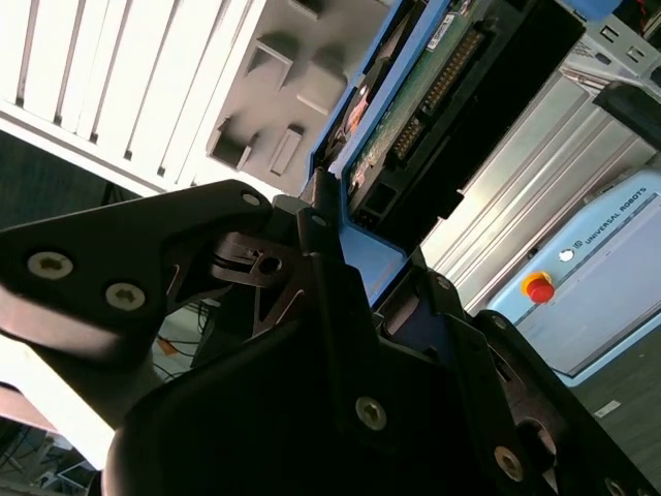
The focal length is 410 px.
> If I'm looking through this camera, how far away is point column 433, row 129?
124 mm.
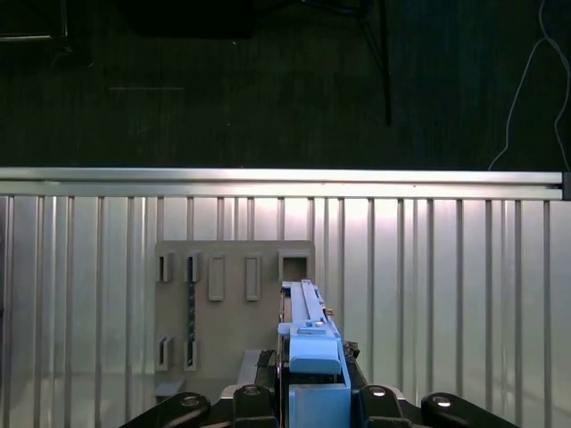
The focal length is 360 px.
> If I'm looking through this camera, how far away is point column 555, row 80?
1321 mm.
